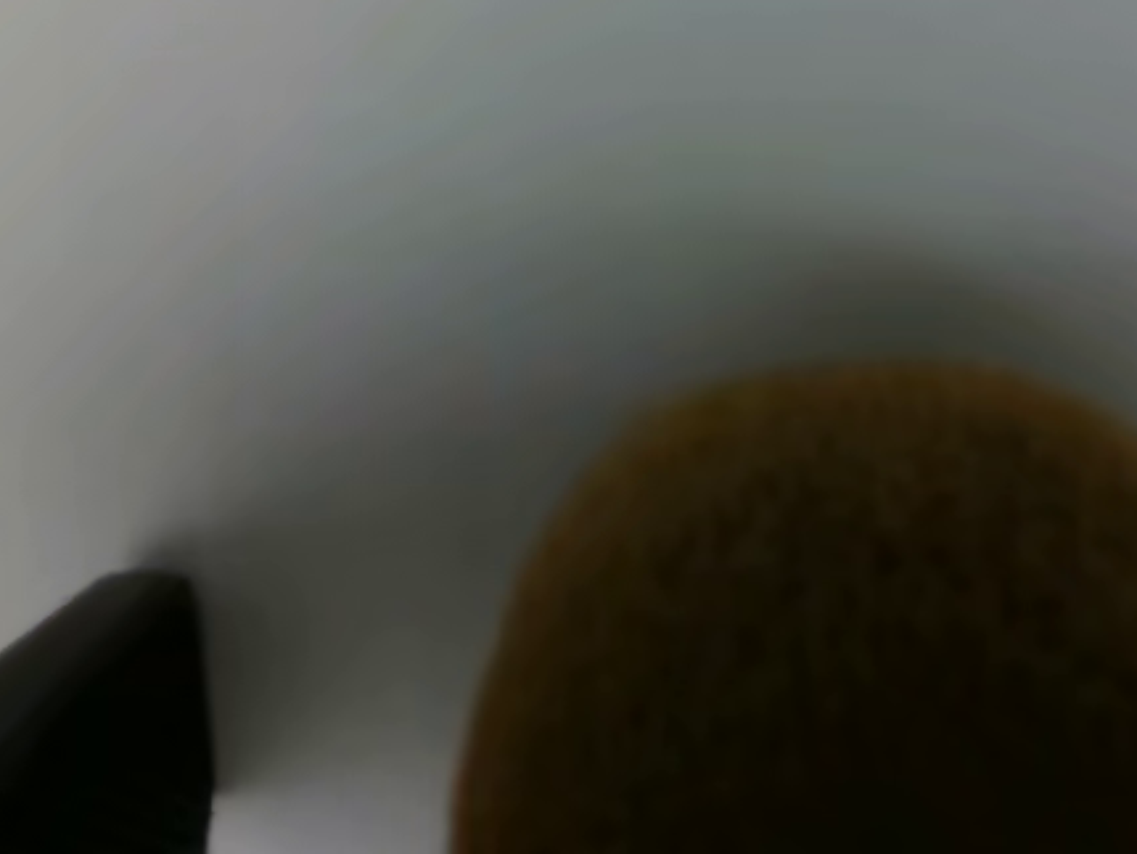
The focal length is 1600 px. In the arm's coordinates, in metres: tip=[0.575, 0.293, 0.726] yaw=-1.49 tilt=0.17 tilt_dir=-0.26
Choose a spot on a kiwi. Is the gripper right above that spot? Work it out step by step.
Kiwi: pixel (871, 643)
Going straight down, the gripper lands at: (716, 619)
Error right in the picture ≈ 0.008 m
Error up in the picture ≈ 0.011 m
Picture right, in the arm's axes = (cos(yaw), sin(yaw)) = (cos(-1.49), sin(-1.49)) = (0.081, -0.997)
Picture up, in the arm's axes = (-sin(yaw), cos(yaw)) = (0.997, 0.081)
Move = error right × picture right + error up × picture up = 0.008 × (0.081, -0.997) + 0.011 × (0.997, 0.081) = (0.012, -0.007) m
Goal = tip + move = (0.575, 0.293) + (0.012, -0.007) = (0.587, 0.286) m
Length of the move = √(0.012² + (-0.007)²) = 0.014 m
Lined up (within 0.02 m)? 0.014 < 0.02, so yes
